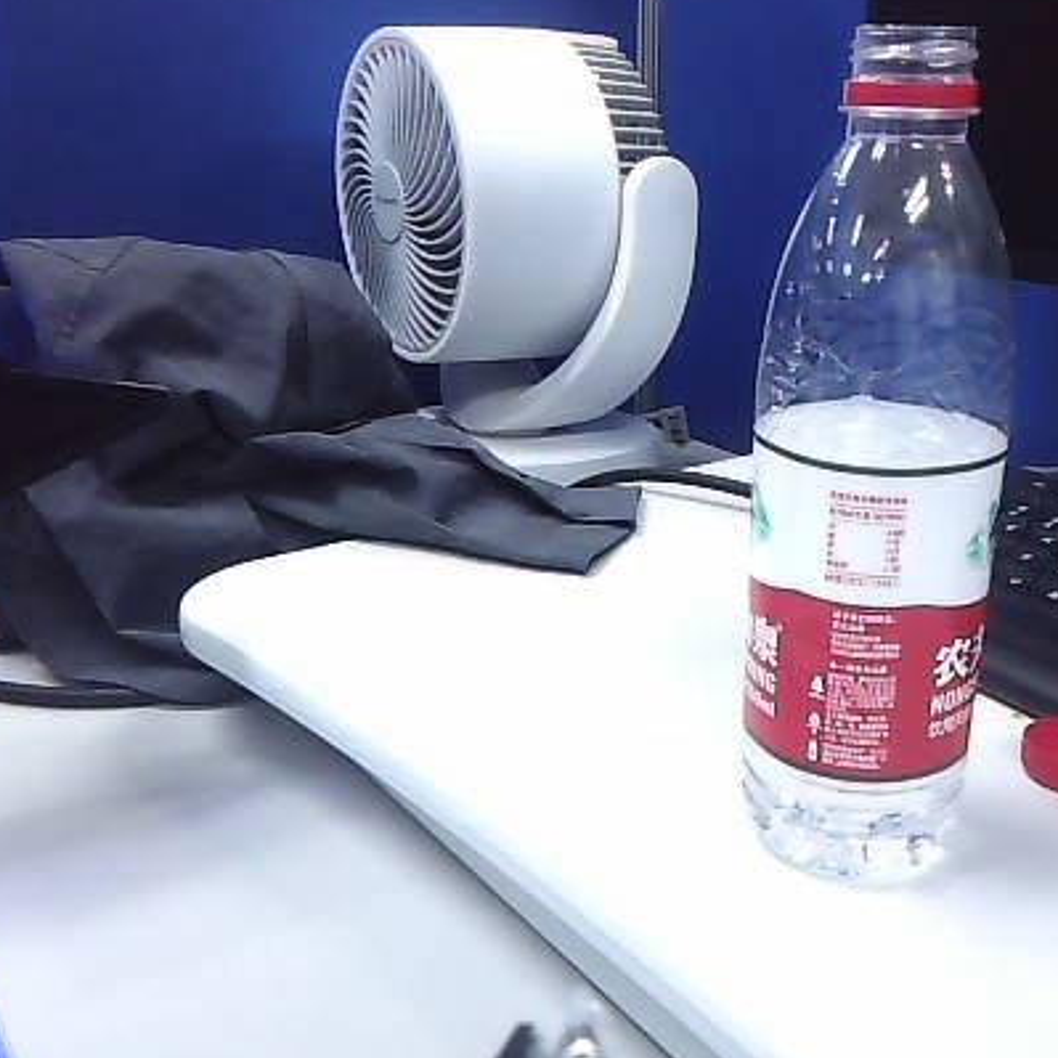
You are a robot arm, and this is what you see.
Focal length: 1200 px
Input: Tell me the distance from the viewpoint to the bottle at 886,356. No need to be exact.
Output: About 29 centimetres
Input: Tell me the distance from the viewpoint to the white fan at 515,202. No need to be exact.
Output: About 67 centimetres
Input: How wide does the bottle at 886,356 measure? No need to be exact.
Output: About 6 centimetres
